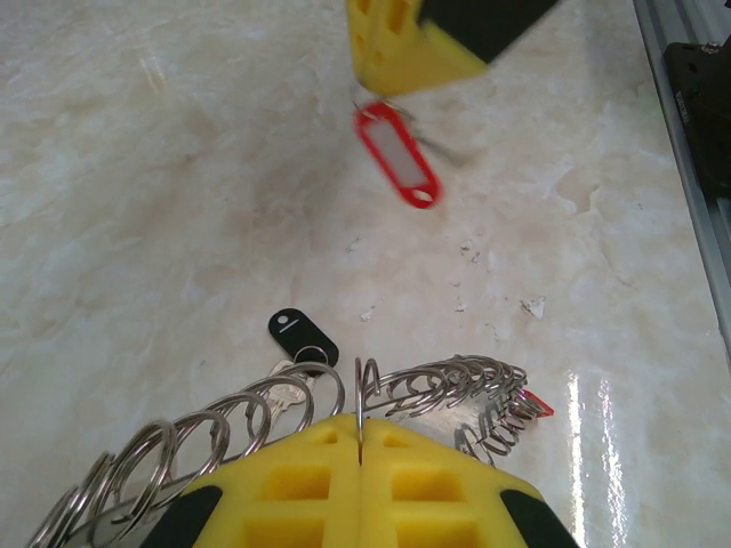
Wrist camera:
the spot at pixel [632, 112]/the spot at pixel [18, 259] farther from lens: spot at pixel [632, 112]
lens-to-spot at pixel [153, 331] distance (millimetres): 254
the spot at pixel [386, 70] z-depth (millimetres): 149
the spot at pixel [18, 259]–the spot at pixel [467, 95] distance (millimetres): 360
